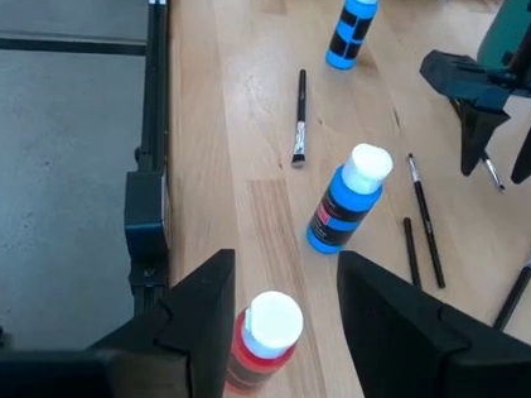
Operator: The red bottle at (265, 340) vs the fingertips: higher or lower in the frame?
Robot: The red bottle at (265, 340) is lower in the frame.
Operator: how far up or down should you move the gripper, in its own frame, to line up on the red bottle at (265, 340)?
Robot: Just 69mm down.
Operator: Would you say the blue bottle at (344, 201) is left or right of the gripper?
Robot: From what I can see, right.
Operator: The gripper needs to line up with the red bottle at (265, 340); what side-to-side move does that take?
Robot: 5mm to the left to line up with the red bottle at (265, 340).
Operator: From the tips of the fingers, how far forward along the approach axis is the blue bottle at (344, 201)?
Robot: Approximately 161mm.
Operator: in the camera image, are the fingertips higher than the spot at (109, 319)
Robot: Yes.
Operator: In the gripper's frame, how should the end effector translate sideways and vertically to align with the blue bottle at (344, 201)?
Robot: The in-plane displacement from the gripper axis to the blue bottle at (344, 201) amounts to 50mm to the right and 43mm down.
